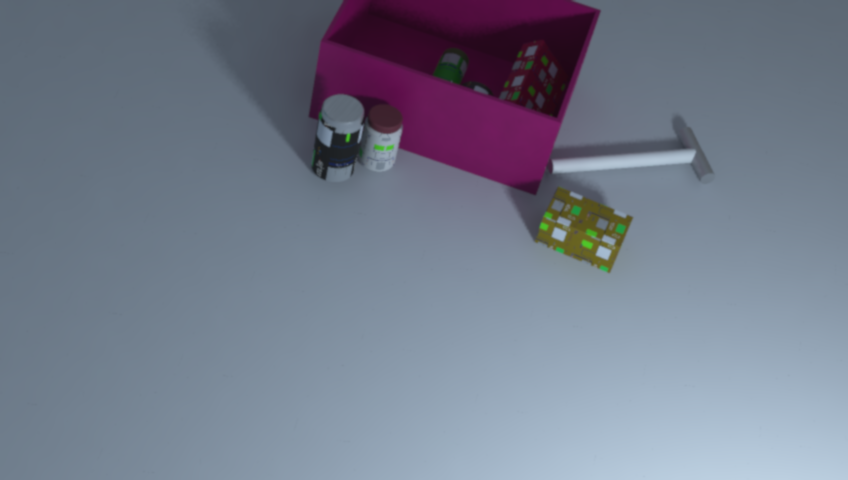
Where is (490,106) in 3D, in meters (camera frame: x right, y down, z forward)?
(0.105, -0.210, 2.396)

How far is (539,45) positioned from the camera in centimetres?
256.2

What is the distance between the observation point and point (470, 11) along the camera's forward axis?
2.651 metres

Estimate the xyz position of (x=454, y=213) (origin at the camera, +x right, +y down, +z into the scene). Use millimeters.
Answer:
(49, -43, 2446)

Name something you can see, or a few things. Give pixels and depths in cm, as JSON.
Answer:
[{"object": "jar", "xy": [337, 138], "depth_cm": 236.2}]

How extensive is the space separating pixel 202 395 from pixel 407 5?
88.3 cm

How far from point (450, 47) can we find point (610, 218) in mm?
493

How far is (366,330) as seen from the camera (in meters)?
2.260

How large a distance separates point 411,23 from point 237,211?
55.1 cm

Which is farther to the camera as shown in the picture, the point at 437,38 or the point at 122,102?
the point at 437,38

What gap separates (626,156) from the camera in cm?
256.4

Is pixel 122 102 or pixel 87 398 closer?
pixel 87 398

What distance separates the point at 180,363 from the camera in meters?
2.164

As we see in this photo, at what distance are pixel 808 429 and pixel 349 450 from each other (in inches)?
27.57

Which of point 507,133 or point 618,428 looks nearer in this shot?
point 618,428

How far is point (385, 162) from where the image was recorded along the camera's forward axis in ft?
8.060

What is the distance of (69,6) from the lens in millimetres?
2606

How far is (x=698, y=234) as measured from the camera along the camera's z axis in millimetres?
2510
